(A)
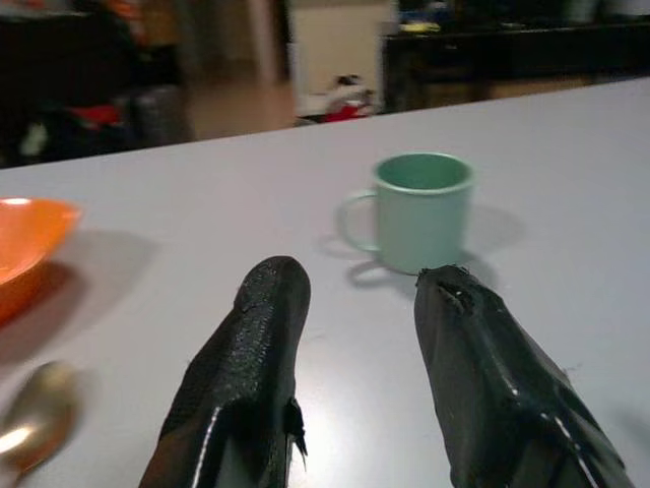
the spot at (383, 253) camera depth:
34 centimeters
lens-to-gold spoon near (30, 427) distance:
22 centimeters
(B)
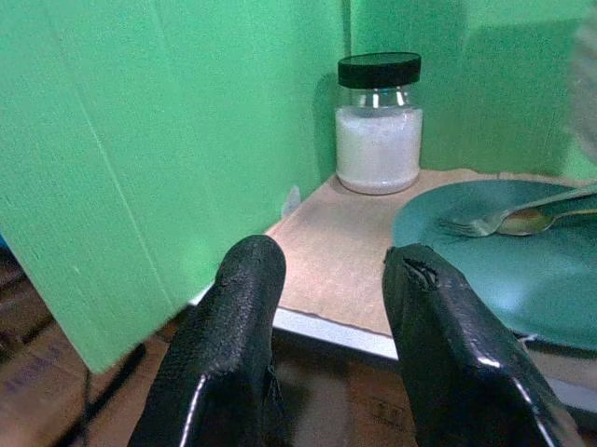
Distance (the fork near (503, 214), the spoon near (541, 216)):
3 centimeters
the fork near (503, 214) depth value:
36 centimeters
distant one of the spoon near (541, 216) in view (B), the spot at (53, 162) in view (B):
The spoon near (541, 216) in view (B)
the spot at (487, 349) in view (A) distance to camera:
6 centimeters
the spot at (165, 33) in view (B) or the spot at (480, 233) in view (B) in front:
The spot at (165, 33) in view (B)
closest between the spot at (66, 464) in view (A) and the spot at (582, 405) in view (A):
The spot at (582, 405) in view (A)
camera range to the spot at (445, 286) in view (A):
8 centimeters
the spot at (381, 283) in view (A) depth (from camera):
32 centimeters
